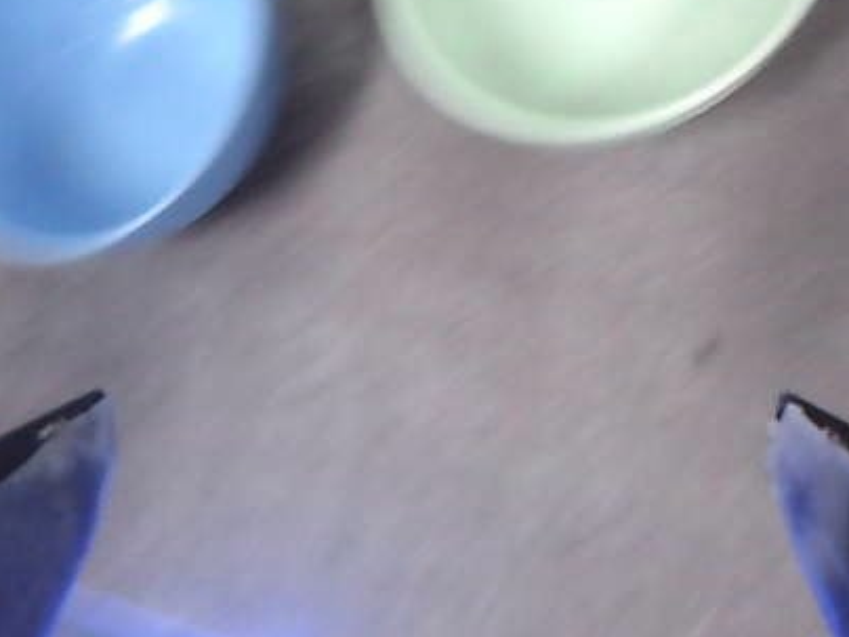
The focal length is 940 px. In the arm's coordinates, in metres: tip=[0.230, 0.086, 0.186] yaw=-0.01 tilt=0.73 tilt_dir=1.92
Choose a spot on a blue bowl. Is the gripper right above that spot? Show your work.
Blue bowl: at (93, 59)
Going straight down, the gripper lands at: (612, 479)
Error right in the picture ~ -0.207 m
Error up in the picture ~ 0.170 m
Picture right, in the arm's axes = (cos(yaw), sin(yaw)) = (cos(-0.01), sin(-0.01)) = (1.000, -0.010)
Picture up, in the arm's axes = (-sin(yaw), cos(yaw)) = (0.010, 1.000)
Move = error right * picture right + error up * picture up = -0.207 * (1.000, -0.010) + 0.170 * (0.010, 1.000) = (-0.205, 0.172) m
New position = tip + move = (0.230, 0.086) + (-0.205, 0.172) = (0.025, 0.258) m
Distance to move = sqrt((-0.205)**2 + 0.172**2) = 0.268 m
Lined up (within 0.02 m)? 0.268 >= 0.02, so no
